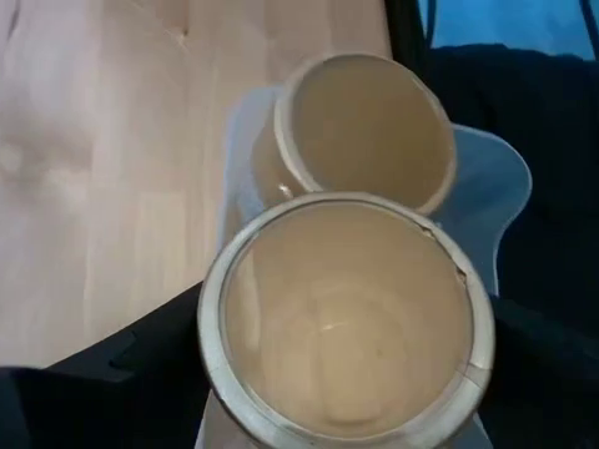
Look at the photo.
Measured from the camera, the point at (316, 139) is 0.12m away.
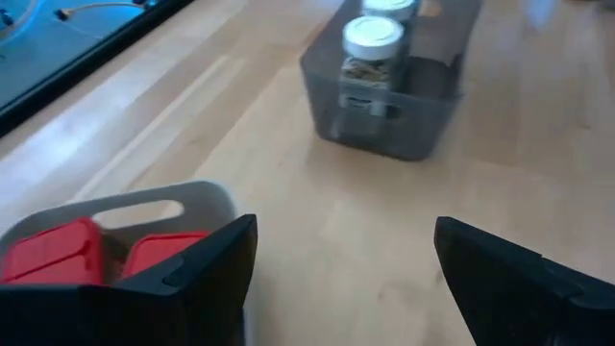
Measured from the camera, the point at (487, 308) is 0.08m away.
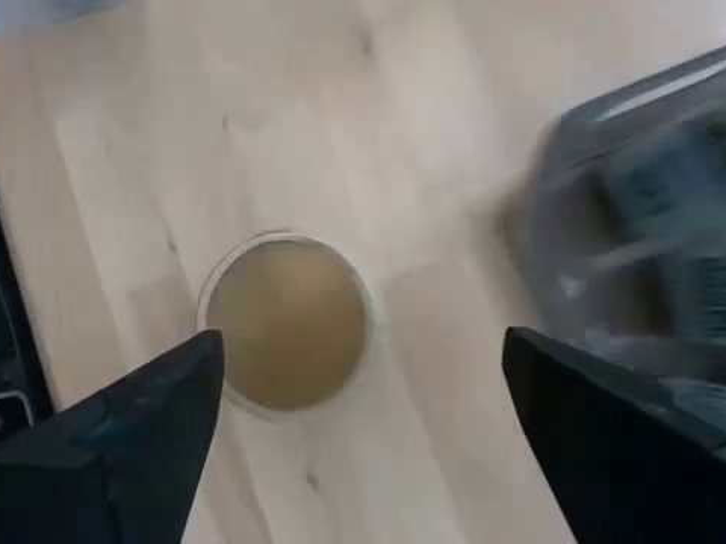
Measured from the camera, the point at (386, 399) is 0.25m away.
